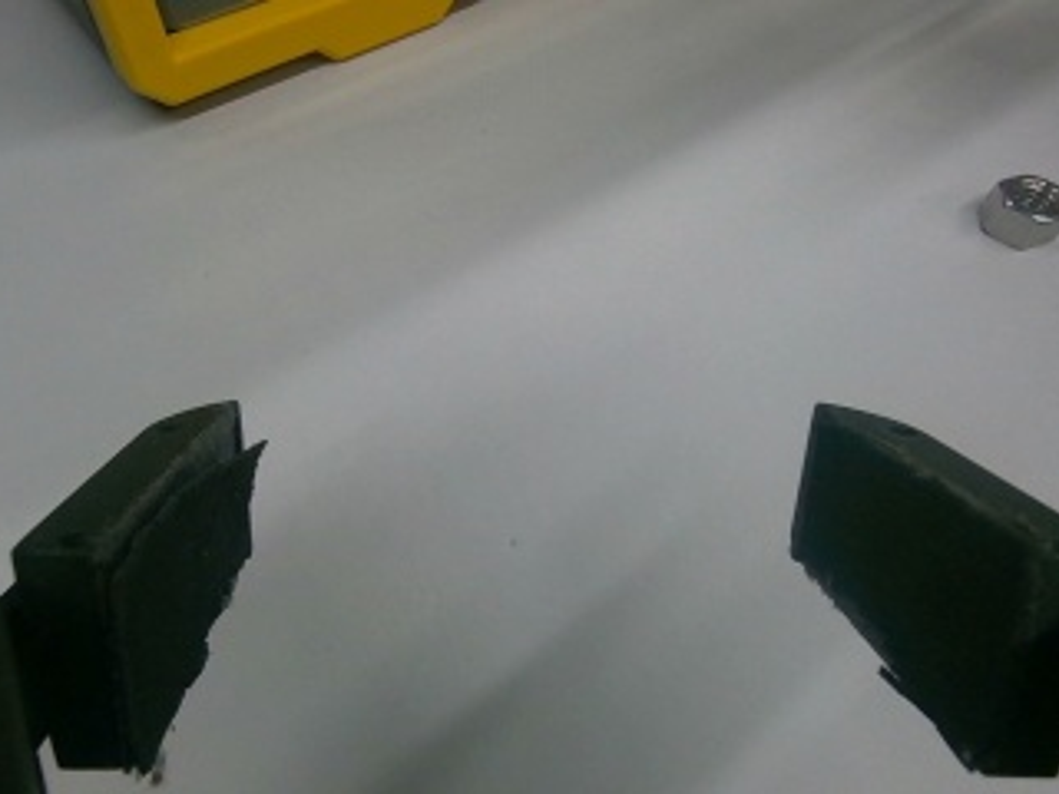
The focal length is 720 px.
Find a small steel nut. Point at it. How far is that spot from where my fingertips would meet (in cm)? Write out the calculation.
Where the fingertips would meet: pixel (521, 445), depth ≈ 11.4 cm
Small steel nut: pixel (1027, 206), depth ≈ 22.6 cm
Ahead = object depth − fingertip depth = 22.6 − 11.4 = 11.2 cm
Right of the fingertips ≈ 17.0 cm
Down from the fingertips ≈ -6.8 cm
Distance = √(ahead² + right² + down²) = √(11.2² + 17.0² + (-6.8)²) = 21.5 cm
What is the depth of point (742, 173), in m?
0.251
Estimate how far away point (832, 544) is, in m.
0.091
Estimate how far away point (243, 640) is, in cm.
16.4
